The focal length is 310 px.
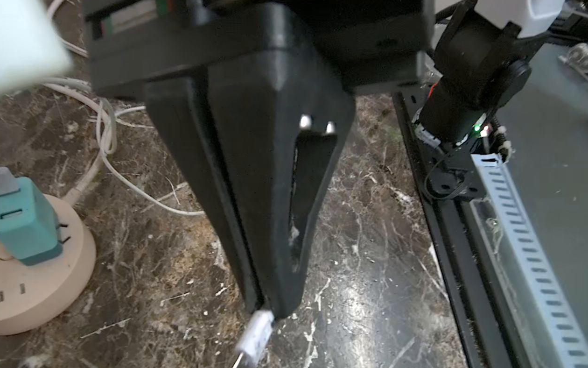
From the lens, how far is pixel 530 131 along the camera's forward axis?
1.562 feet

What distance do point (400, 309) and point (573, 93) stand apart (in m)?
0.525

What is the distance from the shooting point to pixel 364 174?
14.74 inches

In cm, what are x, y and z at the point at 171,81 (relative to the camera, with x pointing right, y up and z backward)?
(-3.4, 2.6, -8.7)

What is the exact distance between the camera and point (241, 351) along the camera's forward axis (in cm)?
9.5

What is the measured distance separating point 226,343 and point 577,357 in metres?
0.319

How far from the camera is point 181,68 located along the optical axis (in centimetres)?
8.4

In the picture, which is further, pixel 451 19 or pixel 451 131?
pixel 451 131

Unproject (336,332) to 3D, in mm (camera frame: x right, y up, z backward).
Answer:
(36, -120, -262)

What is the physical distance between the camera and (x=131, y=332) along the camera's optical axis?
0.763 feet

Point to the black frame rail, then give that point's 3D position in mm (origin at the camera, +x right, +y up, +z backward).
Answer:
[462, 268], at (171, -82, -322)

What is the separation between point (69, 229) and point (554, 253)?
1.578ft

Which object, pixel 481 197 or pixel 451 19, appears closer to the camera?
pixel 451 19

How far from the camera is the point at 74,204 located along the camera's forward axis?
0.937ft

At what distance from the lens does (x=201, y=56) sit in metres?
0.081

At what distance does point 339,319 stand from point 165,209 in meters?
0.189

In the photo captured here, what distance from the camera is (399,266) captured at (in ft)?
1.023

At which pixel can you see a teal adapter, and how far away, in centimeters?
[24,224], 19.4 centimeters

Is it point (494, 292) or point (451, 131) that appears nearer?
point (494, 292)
